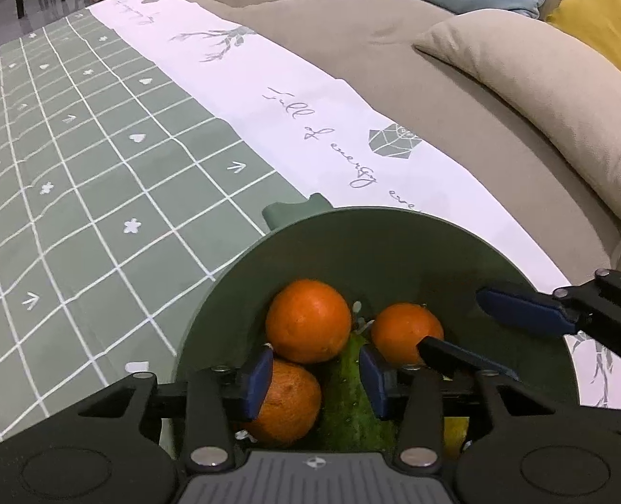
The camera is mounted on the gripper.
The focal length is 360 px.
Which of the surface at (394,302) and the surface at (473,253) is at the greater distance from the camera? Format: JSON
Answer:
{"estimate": "surface at (394,302)"}
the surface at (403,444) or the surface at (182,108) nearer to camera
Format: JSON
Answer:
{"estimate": "surface at (403,444)"}
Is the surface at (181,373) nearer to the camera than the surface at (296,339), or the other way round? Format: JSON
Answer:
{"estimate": "surface at (181,373)"}
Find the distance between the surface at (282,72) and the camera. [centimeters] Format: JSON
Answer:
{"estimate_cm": 37.8}
